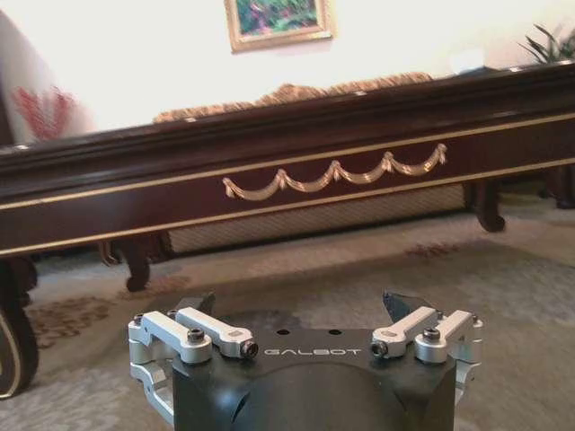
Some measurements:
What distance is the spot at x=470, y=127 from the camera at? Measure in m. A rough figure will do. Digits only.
0.7

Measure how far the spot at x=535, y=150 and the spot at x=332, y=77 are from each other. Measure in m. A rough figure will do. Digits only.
2.3

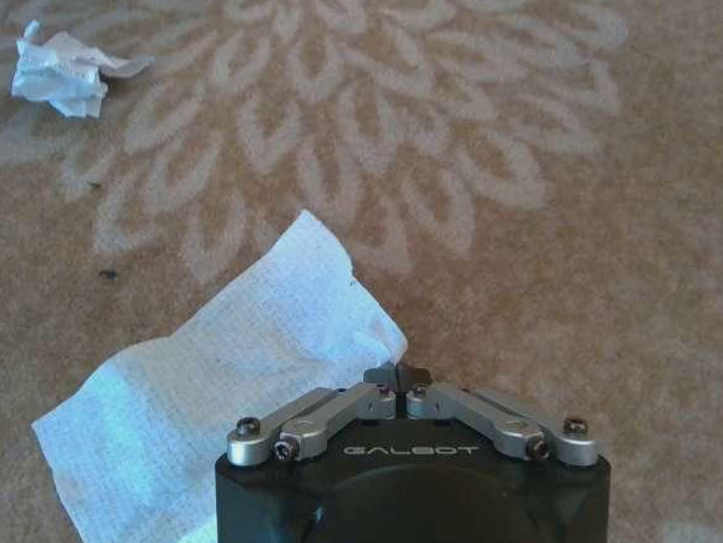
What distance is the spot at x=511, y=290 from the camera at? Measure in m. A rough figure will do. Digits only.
0.3

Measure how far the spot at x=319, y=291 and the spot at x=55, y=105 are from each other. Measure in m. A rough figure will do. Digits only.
0.2

